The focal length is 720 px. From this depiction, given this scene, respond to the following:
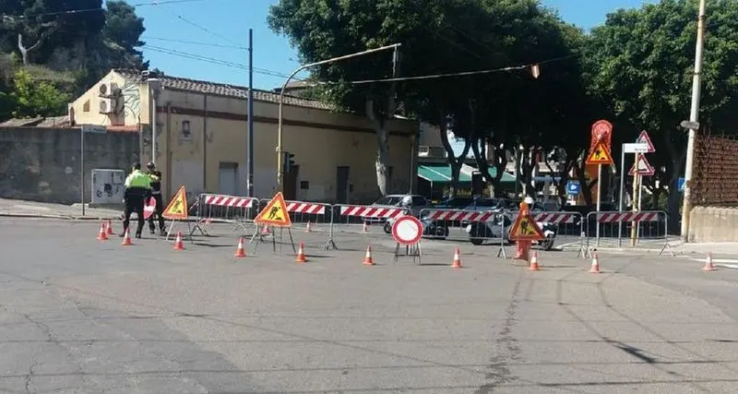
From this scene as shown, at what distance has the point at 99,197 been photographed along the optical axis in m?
28.3

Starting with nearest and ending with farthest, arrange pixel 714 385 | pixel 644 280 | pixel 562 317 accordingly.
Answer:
pixel 714 385 → pixel 562 317 → pixel 644 280

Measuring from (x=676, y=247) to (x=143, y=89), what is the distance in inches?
835

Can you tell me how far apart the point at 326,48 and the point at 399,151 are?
13843mm

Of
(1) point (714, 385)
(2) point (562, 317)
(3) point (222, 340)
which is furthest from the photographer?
(2) point (562, 317)

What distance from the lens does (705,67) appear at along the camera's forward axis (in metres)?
29.0

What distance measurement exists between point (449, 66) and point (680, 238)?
1410 cm

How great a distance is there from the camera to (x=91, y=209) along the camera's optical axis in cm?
2855

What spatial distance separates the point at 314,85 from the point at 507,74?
9896 mm

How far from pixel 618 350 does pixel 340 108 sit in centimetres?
3035

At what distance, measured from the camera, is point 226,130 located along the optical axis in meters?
32.6

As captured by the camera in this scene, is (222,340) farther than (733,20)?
No

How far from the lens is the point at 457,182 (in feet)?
131

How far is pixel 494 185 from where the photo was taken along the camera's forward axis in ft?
145

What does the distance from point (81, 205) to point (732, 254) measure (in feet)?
76.8

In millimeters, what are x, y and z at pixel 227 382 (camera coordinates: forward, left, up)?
(5723, 1125, -1473)

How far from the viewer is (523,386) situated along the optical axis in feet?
19.0

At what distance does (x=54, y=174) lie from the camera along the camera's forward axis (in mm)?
29688

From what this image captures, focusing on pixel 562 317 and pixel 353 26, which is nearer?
pixel 562 317

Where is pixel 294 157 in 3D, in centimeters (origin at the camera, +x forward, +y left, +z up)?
(3628, 374, 200)

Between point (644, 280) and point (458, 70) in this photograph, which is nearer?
point (644, 280)

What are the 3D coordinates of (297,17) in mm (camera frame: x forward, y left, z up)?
(32531, 3229, 8125)

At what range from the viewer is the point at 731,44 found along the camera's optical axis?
93.2 ft
